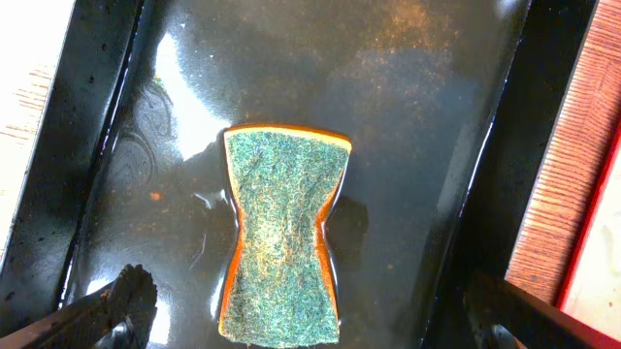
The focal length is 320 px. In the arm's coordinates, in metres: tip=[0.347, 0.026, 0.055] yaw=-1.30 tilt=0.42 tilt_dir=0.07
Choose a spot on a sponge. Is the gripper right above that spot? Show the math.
Sponge: at (285, 159)
Going straight down, the gripper lands at: (301, 252)
Gap right in the picture ≈ -0.007 m
Gap up in the picture ≈ 0.038 m
Picture right, in the arm's axes = (cos(yaw), sin(yaw)) = (cos(-1.30), sin(-1.30)) = (0.267, -0.964)
Picture up, in the arm's axes = (-sin(yaw), cos(yaw)) = (0.964, 0.267)
Move = gap right × picture right + gap up × picture up = -0.007 × (0.267, -0.964) + 0.038 × (0.964, 0.267) = (0.035, 0.017) m
New position = tip + move = (0.347, 0.026) + (0.035, 0.017) = (0.382, 0.043) m
Distance to move = √(0.035² + 0.017²) = 0.039 m
Lined up (within 0.02 m)? 0.039 ≥ 0.02, so no
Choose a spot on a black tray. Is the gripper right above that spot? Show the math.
Black tray: at (382, 71)
Going straight down, the gripper lands at: (301, 252)
Gap right in the picture ≈ 0.041 m
Gap up in the picture ≈ 0.084 m
Picture right, in the arm's axes = (cos(yaw), sin(yaw)) = (cos(-1.30), sin(-1.30)) = (0.267, -0.964)
Picture up, in the arm's axes = (-sin(yaw), cos(yaw)) = (0.964, 0.267)
Move = gap right × picture right + gap up × picture up = 0.041 × (0.267, -0.964) + 0.084 × (0.964, 0.267) = (0.092, -0.017) m
New position = tip + move = (0.347, 0.026) + (0.092, -0.017) = (0.439, 0.009) m
Distance to move = √(0.092² + (-0.017)²) = 0.094 m
Lined up (within 0.02 m)? 0.094 ≥ 0.02, so no
